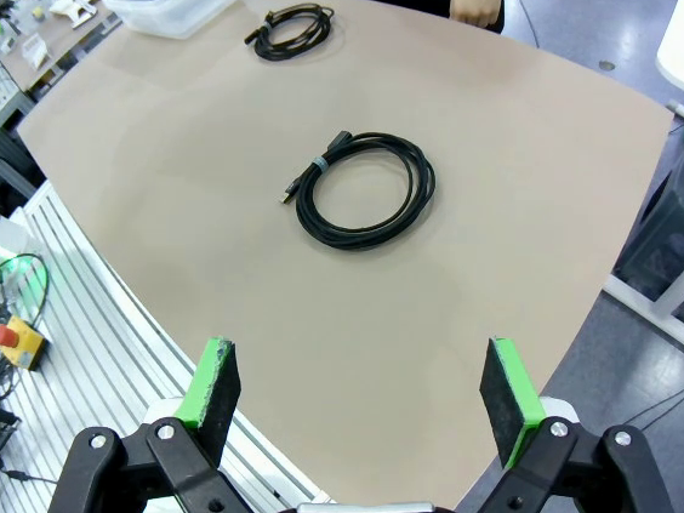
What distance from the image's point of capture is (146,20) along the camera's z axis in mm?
757

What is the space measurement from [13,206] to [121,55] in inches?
69.19

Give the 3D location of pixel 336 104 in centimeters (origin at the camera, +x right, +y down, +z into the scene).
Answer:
(-0.7, -20.1, 56.1)

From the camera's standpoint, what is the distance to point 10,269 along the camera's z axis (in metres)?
0.790

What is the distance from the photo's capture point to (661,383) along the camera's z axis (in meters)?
1.015

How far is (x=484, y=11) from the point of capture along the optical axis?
2.269 ft

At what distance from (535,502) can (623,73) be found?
2.112 meters

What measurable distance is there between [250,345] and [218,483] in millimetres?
362

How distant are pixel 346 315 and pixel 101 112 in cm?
66.2

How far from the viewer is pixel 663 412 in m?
0.974

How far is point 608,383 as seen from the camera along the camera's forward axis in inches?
42.17

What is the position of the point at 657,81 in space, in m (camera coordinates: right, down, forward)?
(1.410, -0.796, 1.493)

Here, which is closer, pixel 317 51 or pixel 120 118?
pixel 317 51

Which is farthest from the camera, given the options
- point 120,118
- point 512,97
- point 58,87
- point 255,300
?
point 58,87

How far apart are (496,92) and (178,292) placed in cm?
45.7

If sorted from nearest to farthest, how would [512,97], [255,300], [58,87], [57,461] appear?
[255,300] → [512,97] → [57,461] → [58,87]

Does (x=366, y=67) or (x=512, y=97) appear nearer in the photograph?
(x=512, y=97)

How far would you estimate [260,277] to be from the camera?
0.463 m

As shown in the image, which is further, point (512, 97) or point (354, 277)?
point (512, 97)

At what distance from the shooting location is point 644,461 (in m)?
0.075

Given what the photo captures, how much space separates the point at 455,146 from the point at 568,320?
0.765ft

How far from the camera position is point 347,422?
37.1 cm

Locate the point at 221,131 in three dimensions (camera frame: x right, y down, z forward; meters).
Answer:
(-0.172, -0.179, 0.595)
